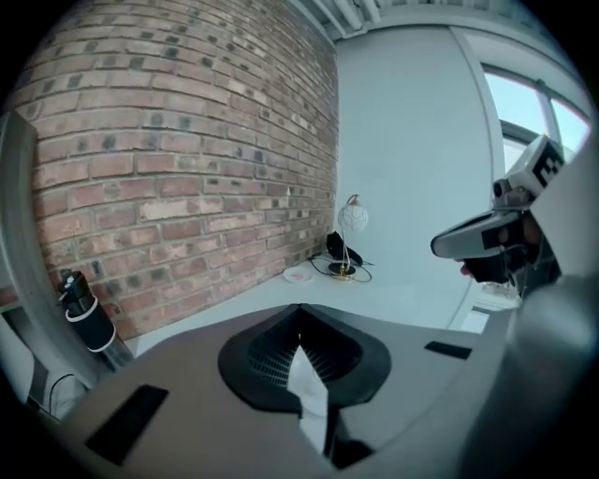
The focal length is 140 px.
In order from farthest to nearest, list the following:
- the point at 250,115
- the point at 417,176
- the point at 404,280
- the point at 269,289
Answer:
the point at 404,280 → the point at 417,176 → the point at 269,289 → the point at 250,115

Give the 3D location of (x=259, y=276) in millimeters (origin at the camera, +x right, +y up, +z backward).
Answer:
(-169, -163, -582)

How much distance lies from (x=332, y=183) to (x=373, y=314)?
82.7cm

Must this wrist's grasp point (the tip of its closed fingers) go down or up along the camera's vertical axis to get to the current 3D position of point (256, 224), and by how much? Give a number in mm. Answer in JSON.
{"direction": "up", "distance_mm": 105}

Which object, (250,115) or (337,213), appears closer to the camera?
(250,115)

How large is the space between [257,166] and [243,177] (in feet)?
0.239

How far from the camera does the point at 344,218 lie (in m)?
0.561

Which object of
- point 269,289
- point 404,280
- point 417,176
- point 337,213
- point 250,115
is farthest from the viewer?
point 337,213

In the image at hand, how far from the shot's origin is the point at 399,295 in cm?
52.8

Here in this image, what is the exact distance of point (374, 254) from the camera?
2.934 feet

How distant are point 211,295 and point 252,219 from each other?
304mm

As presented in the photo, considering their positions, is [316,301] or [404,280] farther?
[404,280]

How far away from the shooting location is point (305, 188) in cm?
70.9

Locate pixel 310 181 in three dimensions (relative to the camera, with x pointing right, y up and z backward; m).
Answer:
(0.060, 0.307, -0.732)

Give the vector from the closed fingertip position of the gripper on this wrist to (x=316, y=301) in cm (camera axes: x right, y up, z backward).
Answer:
(5.9, -18.7, -39.7)

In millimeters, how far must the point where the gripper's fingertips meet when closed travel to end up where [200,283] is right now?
433

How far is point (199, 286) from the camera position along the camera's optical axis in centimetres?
38.4

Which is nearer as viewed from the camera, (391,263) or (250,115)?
(250,115)

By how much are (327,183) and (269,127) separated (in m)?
0.521

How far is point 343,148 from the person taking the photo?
2.916ft

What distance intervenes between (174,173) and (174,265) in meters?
0.247

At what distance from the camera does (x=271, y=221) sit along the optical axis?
0.577m

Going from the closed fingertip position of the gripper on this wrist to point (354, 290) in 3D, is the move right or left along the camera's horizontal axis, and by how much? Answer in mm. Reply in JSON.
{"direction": "right", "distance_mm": 234}

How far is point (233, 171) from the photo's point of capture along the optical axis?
1.316 feet

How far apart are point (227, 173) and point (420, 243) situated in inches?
41.06

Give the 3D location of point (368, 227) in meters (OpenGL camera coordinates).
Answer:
(0.468, 0.073, -0.899)

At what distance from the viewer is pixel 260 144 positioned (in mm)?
449
